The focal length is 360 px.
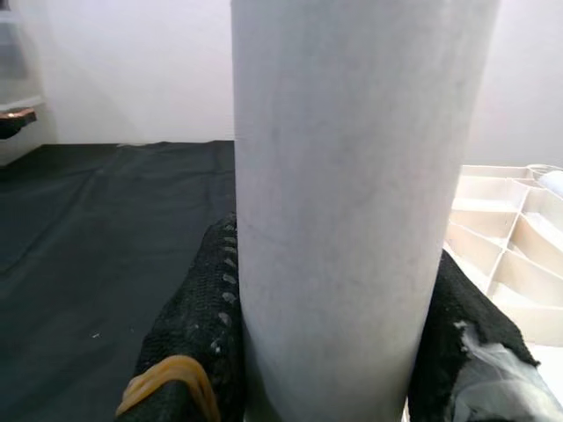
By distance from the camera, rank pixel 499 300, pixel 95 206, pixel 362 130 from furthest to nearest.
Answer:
pixel 95 206 > pixel 499 300 > pixel 362 130

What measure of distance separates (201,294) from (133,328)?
10.10 inches

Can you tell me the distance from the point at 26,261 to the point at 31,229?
0.061 m

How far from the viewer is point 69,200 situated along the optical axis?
1.460 ft

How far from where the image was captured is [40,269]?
0.334 m

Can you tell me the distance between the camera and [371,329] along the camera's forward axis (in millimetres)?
54

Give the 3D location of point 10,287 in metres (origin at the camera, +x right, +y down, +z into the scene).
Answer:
(-0.240, 0.070, 0.313)

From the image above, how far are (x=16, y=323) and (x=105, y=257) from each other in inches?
3.60

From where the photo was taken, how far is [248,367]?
63 millimetres

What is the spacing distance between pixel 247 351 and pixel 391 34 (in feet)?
0.181

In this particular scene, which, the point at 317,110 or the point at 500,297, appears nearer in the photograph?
the point at 317,110

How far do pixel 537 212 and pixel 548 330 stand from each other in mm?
218

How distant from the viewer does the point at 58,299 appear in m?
0.303

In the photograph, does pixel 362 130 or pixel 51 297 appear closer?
pixel 362 130

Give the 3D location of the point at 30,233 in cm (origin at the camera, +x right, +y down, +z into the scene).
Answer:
(-27.0, 2.7, 38.1)

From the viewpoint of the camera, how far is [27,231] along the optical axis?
384 millimetres

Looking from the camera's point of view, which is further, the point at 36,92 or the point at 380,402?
the point at 36,92

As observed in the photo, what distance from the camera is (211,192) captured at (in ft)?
1.561

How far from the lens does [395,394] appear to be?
62 mm

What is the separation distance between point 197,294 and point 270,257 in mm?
16

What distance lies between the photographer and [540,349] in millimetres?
257

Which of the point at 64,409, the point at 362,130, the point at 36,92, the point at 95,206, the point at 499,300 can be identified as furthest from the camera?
the point at 36,92

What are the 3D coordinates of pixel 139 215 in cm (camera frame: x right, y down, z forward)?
(-16.9, 0.9, 42.1)
